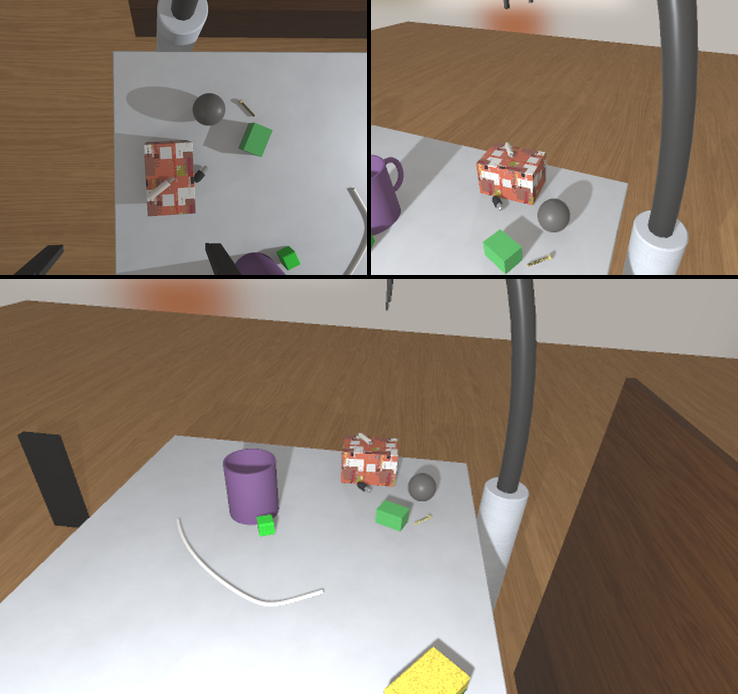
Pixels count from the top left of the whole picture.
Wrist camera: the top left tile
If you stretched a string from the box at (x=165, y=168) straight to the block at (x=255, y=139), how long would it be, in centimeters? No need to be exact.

17 centimeters

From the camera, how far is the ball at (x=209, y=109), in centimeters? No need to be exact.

44 centimeters

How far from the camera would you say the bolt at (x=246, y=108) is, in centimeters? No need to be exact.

50 centimeters

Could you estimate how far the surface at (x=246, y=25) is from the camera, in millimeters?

1124 millimeters

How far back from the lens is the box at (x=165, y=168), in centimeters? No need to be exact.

41 centimeters

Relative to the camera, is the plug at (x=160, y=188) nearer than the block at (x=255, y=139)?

Yep

